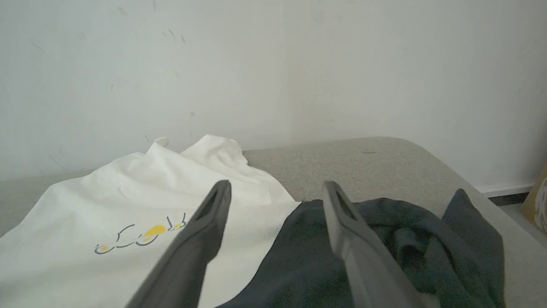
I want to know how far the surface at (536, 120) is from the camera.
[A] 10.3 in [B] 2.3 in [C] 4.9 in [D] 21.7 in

[D]

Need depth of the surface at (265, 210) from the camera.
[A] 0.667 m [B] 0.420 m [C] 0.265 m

[C]

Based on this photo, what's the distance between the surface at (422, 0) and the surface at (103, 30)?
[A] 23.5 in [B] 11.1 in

[A]

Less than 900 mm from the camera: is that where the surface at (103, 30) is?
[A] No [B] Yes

[B]

